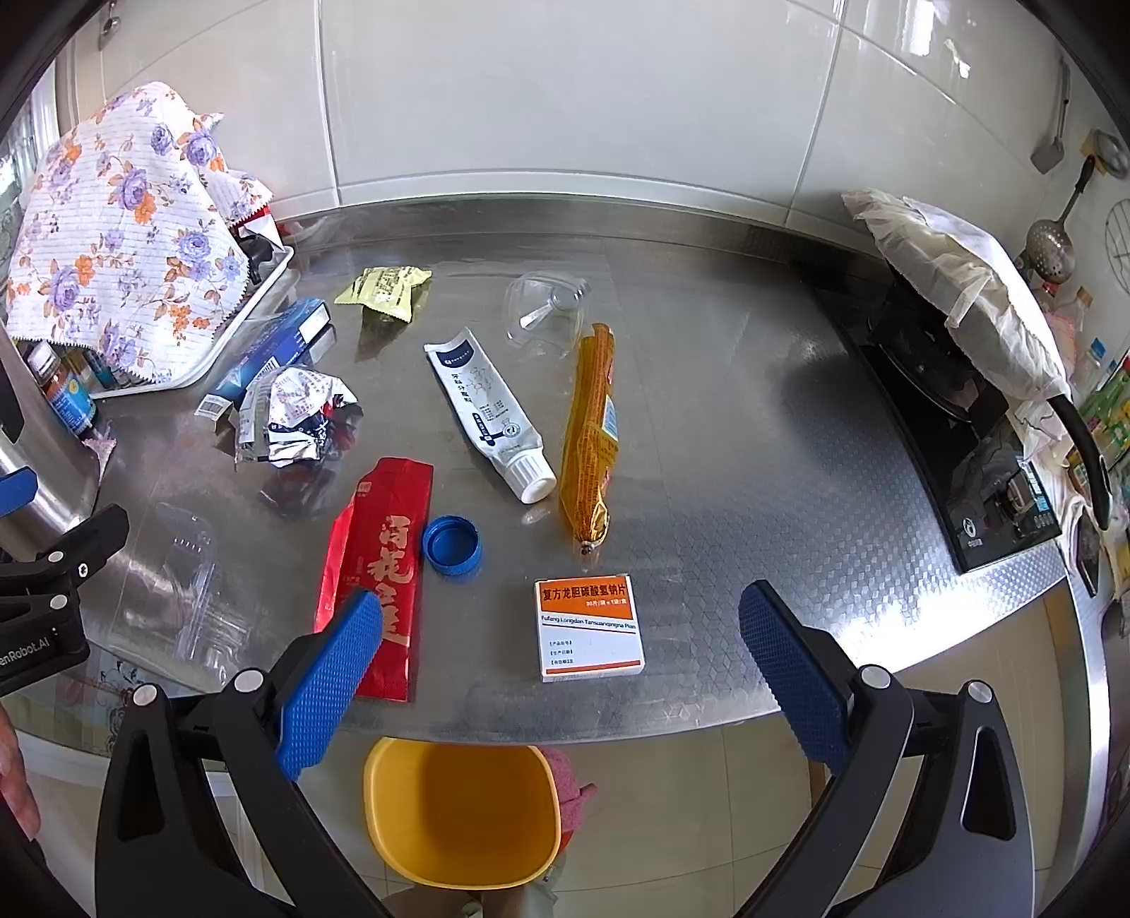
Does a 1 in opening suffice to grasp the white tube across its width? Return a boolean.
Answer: false
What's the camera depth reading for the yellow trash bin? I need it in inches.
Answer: 19.0 in
